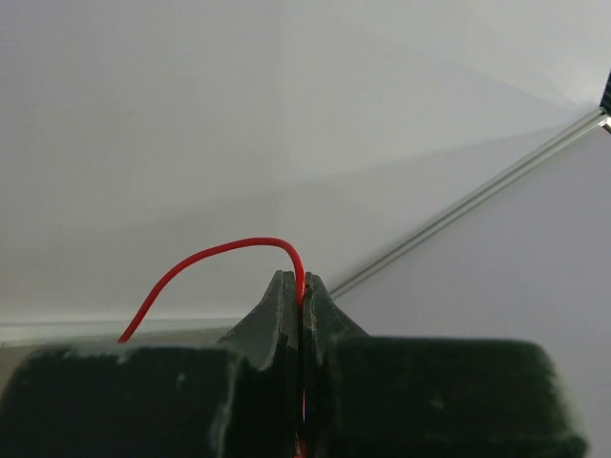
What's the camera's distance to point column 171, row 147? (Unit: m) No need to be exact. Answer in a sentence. Along the camera's viewing axis, point column 171, row 147 is 0.39 m out.
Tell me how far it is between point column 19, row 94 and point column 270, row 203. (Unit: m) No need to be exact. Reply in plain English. Straight-line distance, point column 19, row 94 to point column 270, row 203: 0.34 m.
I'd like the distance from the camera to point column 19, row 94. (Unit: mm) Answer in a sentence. Point column 19, row 94 appears at a camera distance of 284 mm.
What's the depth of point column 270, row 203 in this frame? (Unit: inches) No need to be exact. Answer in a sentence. Point column 270, row 203 has a depth from the camera of 22 in.
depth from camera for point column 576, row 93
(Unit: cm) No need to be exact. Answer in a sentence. The distance between the lens and point column 576, row 93 is 72 cm.
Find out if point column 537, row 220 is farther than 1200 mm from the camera no
